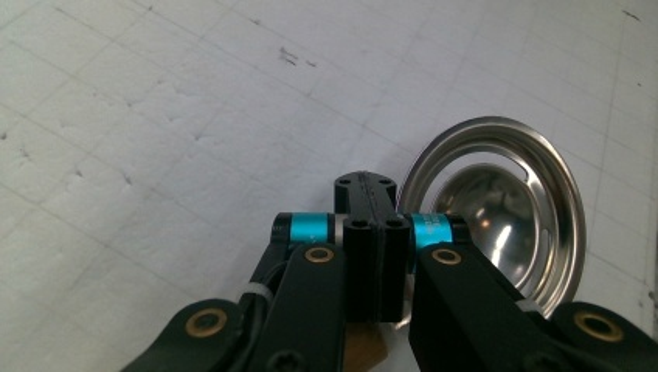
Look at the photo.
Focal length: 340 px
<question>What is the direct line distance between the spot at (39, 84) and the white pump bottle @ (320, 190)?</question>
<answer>I don't see the white pump bottle anywhere in the frame.</answer>
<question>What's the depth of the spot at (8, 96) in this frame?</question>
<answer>108 mm</answer>
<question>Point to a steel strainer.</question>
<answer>(505, 210)</answer>
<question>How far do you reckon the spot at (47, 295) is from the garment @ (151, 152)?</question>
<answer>I'd need a view that shows the garment, and this one doesn't.</answer>
